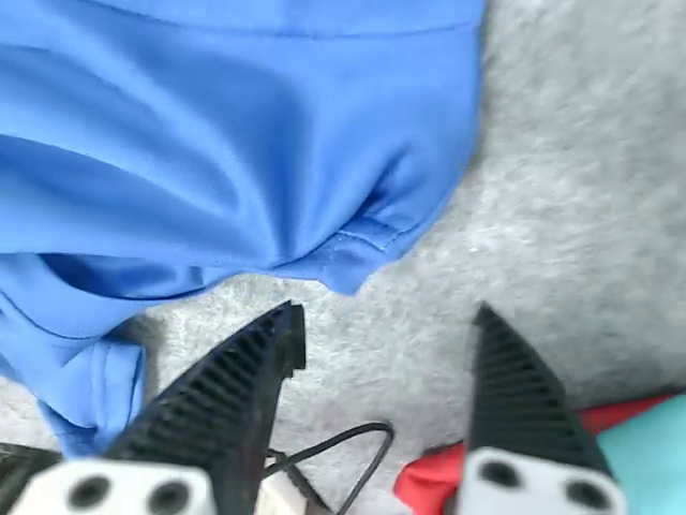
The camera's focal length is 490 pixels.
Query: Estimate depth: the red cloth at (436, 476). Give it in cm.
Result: 22.5cm
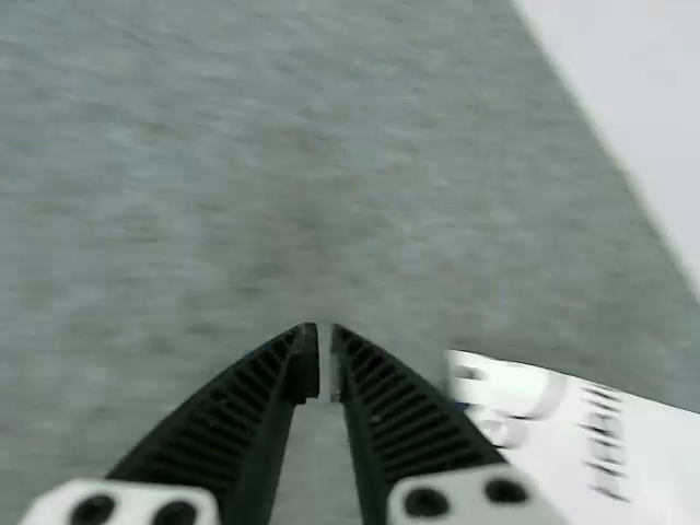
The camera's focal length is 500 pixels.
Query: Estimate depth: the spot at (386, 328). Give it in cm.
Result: 30.6cm
